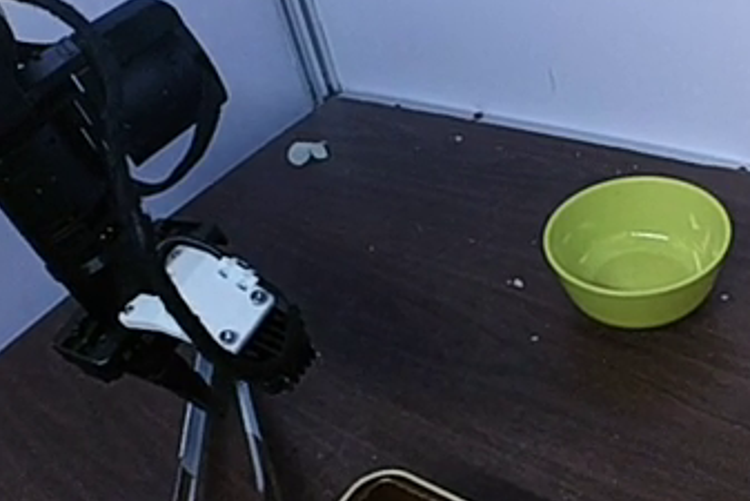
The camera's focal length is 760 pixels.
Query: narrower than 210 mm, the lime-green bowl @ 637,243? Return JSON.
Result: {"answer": true}
